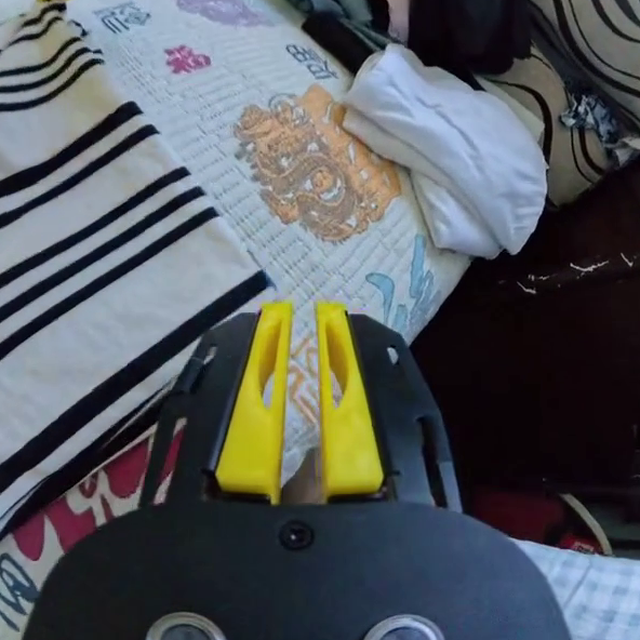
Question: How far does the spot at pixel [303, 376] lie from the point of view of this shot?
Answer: 250mm

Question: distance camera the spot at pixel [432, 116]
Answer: 346mm

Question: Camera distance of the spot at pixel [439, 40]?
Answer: 301mm

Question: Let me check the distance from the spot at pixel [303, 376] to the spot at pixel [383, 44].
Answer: 465mm

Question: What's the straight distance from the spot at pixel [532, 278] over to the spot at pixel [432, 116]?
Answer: 281mm

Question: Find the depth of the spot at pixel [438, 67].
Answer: 353mm

